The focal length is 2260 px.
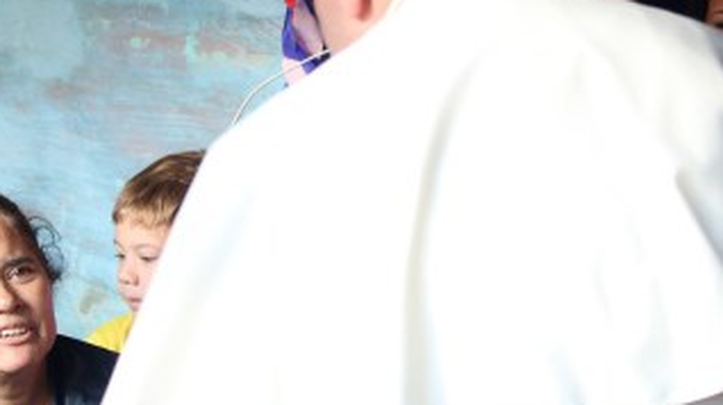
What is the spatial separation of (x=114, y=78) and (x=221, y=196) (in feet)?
6.79

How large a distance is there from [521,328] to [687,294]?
211mm

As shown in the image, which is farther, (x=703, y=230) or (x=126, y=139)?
(x=126, y=139)

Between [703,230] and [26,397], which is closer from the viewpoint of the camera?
[703,230]

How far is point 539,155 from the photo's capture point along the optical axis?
9.20ft

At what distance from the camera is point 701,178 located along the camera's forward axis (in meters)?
2.84

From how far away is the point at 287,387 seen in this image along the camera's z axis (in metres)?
2.79

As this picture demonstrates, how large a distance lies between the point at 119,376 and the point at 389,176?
1.43ft

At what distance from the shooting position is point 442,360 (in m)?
2.79

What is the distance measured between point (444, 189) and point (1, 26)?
7.79 ft

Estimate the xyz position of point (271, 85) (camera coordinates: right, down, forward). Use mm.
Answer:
(-186, -243, 4691)

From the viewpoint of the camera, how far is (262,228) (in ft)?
9.28

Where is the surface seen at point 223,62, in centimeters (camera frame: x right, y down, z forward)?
(-29, -29, 472)

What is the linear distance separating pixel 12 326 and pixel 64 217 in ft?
1.93

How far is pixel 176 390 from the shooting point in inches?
112

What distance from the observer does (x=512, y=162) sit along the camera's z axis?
2.81 m

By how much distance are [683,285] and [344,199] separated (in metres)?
0.43

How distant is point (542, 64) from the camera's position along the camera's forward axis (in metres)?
2.87

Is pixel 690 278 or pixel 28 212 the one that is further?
pixel 28 212

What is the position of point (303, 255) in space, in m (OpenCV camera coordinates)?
(-0.07, 0.07, 2.80)

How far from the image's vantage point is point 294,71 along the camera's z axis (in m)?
4.63
